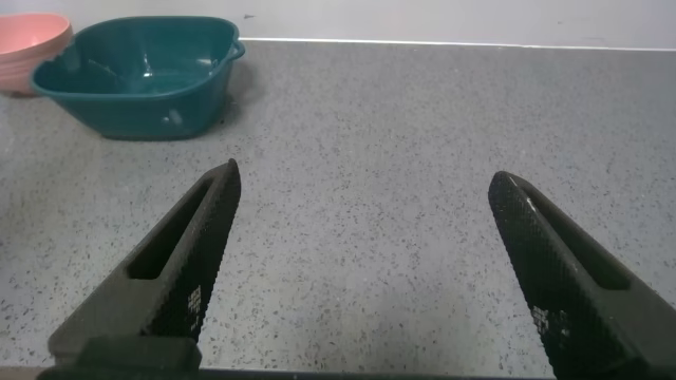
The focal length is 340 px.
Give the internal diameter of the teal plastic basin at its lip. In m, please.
0.211
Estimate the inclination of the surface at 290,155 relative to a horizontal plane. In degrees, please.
0
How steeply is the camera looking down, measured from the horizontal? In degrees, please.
46
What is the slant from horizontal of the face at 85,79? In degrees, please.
77
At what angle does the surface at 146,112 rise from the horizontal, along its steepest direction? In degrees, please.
73
